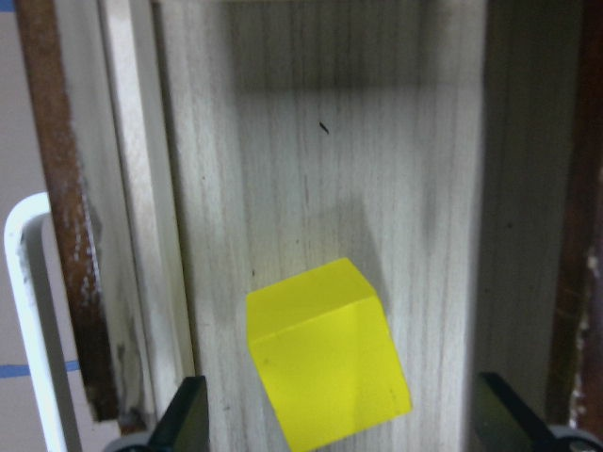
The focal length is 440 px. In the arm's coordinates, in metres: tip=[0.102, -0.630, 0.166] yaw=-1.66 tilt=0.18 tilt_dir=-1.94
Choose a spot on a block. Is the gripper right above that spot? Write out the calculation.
Block: at (325, 353)
Going straight down, the gripper lands at: (337, 384)
Gap right in the image ~ -0.005 m
Gap up in the image ~ 0.014 m
Image right, in the arm's axes = (cos(yaw), sin(yaw)) = (cos(-1.66), sin(-1.66)) = (-0.089, -0.996)
Image up, in the arm's axes = (-sin(yaw), cos(yaw)) = (0.996, -0.089)
Move = gap right * image right + gap up * image up = -0.005 * (-0.089, -0.996) + 0.014 * (0.996, -0.089) = (0.014, 0.004) m
Goal = tip + move = (0.102, -0.630) + (0.014, 0.004) = (0.116, -0.626) m
Length of the move = sqrt(0.014**2 + 0.004**2) = 0.015 m
Lined up (within 0.02 m)? 0.015 < 0.02, so yes
